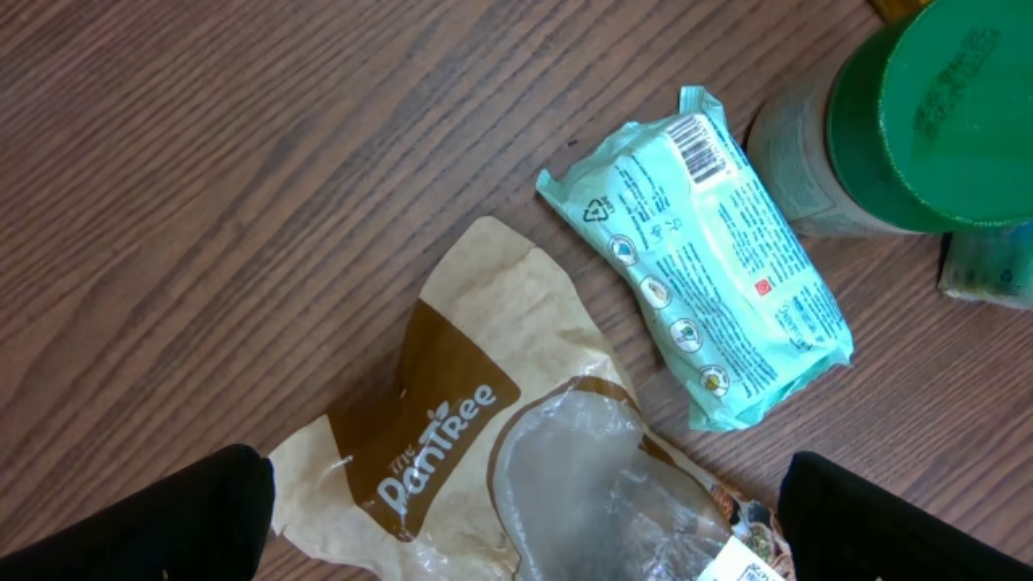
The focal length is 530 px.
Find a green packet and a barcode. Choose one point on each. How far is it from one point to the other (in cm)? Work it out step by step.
Green packet: at (665, 200), depth ≈ 19.8 cm
Barcode: at (690, 131), depth ≈ 20.1 cm
Difference across the image ≈ 2.9 cm
Depth difference = 20.1 − 19.8 = 0.3 cm
Straight-line distance = √(difference across the image² + depth difference²) = √(2.9² + 0.3²) = 2.9 cm
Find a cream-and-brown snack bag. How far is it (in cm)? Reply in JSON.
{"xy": [504, 476], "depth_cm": 20.9}
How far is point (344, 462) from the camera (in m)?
0.19
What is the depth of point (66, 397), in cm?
22.6
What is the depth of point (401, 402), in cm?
19.8
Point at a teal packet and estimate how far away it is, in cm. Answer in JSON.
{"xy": [988, 267], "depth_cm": 20.4}
